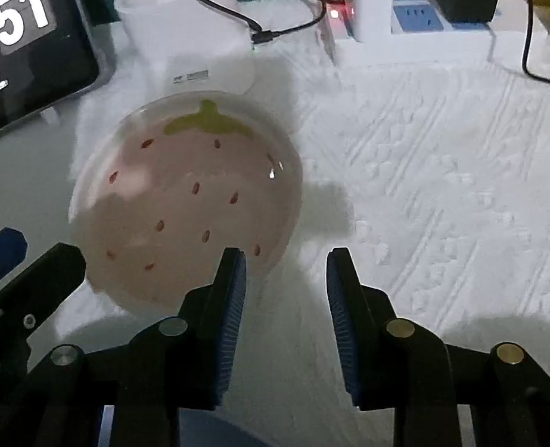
Query: nearer the camera? the surface at <263, 8> or the surface at <158, 231>
Result: surface at <158, 231>
Query: nearer the camera? the surface at <297, 52> or the surface at <158, 165>
Result: surface at <158, 165>
Query: nearer the camera? the surface at <446, 290> or the surface at <418, 112>
Result: surface at <446, 290>
Query: How far back from the lens is the surface at <218, 352> in inches? Leave out the unit.
Result: 3.1
Query: Can you measure the surface at <158, 231> to the surface at <263, 8> in inches? Leave out the unit.
Result: 8.3
Query: What's the straight distance from the surface at <297, 52> over to the surface at <446, 290> in inches? Leave out the unit.
Result: 8.0
